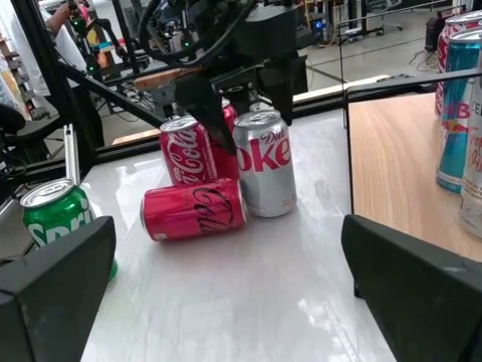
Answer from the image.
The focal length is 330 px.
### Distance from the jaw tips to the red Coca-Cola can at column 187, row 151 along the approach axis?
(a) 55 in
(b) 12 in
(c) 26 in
(b)

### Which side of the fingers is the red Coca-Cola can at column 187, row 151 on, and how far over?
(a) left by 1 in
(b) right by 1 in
(a)

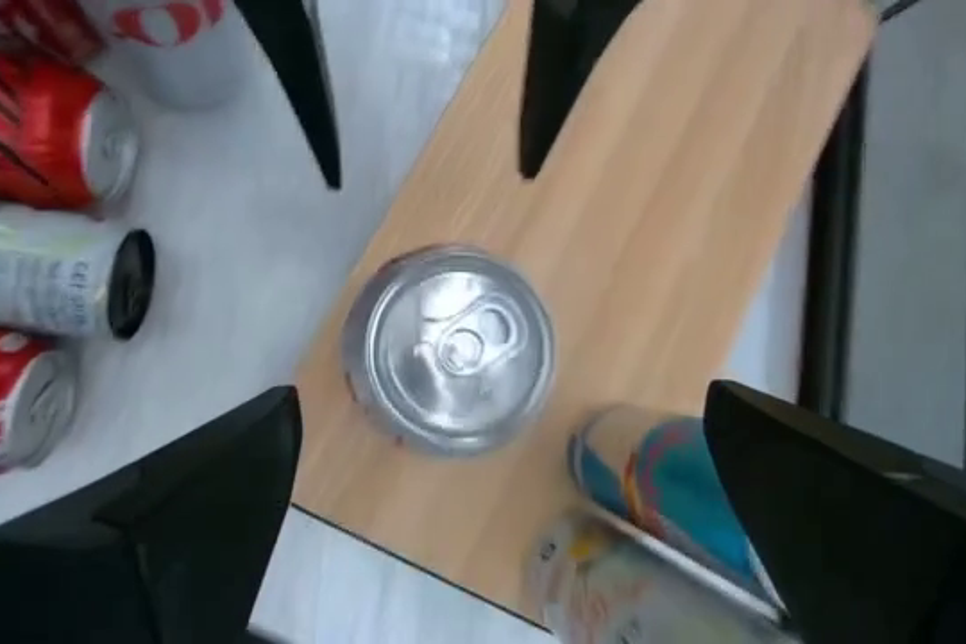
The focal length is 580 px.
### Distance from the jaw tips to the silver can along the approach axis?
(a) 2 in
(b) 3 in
(a)

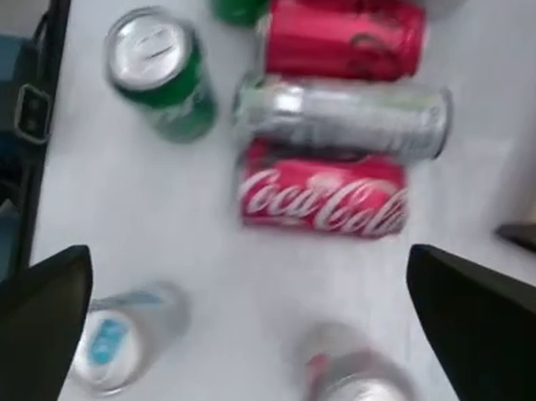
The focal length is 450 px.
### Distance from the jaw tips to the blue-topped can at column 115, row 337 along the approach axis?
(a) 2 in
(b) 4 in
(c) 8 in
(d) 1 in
(b)

